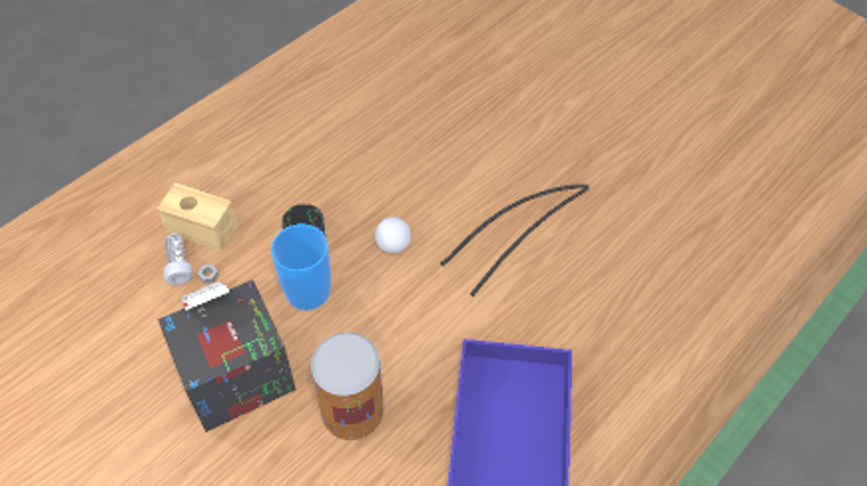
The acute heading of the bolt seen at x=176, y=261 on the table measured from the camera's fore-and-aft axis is 17°.
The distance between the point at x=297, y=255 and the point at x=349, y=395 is 23.4 cm.
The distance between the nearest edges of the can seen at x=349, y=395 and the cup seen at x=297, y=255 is 9.7 cm.
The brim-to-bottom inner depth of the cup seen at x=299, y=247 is 9.0 cm.
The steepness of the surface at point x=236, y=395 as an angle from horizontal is 90°.
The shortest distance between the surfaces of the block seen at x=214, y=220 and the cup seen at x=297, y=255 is 8.9 cm.
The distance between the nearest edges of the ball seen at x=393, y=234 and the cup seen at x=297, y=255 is 6.6 cm.
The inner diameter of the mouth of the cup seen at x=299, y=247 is 5.6 cm.
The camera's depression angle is 57°.
